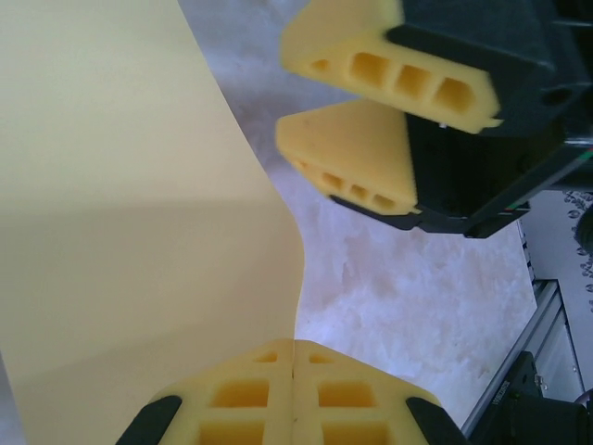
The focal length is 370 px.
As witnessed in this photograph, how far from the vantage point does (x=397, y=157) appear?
13.8cm

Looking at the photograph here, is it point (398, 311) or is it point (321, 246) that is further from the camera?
point (398, 311)

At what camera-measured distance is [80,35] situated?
0.502 feet

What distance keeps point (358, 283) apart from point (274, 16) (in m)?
0.185

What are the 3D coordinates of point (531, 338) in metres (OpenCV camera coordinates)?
(0.313, 0.147, 0.469)

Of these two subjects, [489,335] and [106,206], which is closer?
[106,206]

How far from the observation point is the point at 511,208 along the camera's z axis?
5.07 inches

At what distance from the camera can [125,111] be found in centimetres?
16.2

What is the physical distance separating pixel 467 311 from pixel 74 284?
34.4cm

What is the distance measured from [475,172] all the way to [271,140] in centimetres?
12.1

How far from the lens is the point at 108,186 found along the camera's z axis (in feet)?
0.505

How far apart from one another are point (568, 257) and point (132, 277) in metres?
0.651

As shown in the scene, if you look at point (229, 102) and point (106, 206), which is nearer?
point (106, 206)

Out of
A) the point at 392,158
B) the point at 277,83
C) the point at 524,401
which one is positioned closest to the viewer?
the point at 392,158

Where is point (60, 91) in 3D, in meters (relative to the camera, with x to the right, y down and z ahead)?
(-0.093, -0.054, 0.146)

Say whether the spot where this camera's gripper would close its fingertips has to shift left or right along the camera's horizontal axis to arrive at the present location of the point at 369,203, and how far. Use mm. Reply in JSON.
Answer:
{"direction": "right", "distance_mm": 31}

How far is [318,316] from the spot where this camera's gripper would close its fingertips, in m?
0.131

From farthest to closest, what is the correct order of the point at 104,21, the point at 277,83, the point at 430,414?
the point at 277,83, the point at 104,21, the point at 430,414

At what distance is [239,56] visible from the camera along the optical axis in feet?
0.689

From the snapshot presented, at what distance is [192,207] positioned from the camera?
17.8cm

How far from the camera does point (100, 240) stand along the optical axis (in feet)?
0.491

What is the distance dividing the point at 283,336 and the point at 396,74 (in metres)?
0.153

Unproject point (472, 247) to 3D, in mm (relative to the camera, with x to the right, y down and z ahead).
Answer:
(194, 23, 387)

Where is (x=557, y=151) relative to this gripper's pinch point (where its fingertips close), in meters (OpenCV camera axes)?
(0.071, -0.054, 0.003)

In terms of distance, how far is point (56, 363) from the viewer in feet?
0.438

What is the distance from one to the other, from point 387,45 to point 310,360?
0.072m

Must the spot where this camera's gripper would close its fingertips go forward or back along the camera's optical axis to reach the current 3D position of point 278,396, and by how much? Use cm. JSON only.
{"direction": "back", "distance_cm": 3.0}
